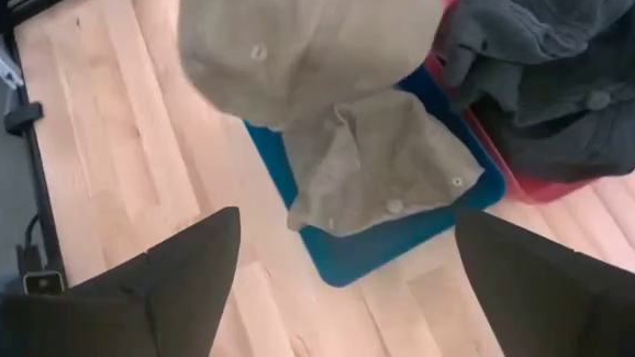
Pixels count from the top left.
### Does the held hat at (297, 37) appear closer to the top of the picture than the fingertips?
Yes.

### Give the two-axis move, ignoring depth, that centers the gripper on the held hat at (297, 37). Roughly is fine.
21 mm to the left and 51 mm up in the gripper frame.

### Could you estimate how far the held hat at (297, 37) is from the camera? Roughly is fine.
Around 184 mm.

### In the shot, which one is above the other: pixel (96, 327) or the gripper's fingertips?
In the shot, the gripper's fingertips are above pixel (96, 327).

